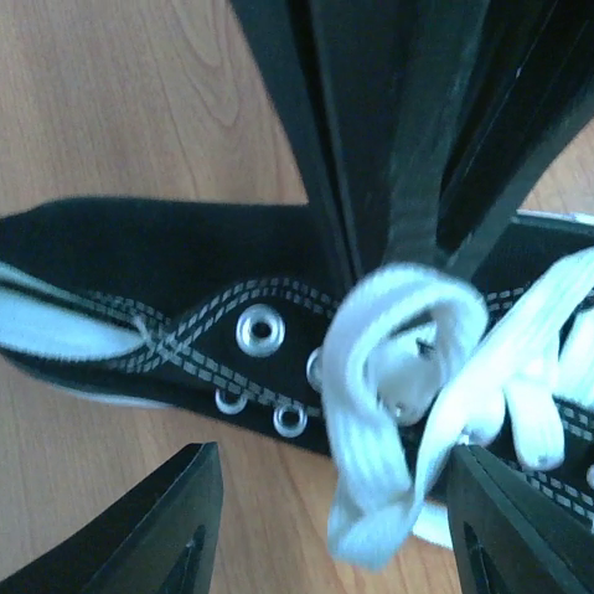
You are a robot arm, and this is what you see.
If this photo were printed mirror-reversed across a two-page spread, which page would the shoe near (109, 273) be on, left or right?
Right
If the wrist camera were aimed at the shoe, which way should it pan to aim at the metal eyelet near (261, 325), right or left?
Right
